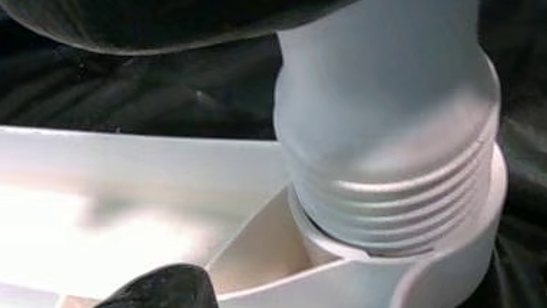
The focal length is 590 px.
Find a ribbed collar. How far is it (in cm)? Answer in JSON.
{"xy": [388, 166], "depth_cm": 10.7}
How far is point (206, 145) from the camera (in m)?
0.174
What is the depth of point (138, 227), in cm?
19.1
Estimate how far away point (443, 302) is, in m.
0.145
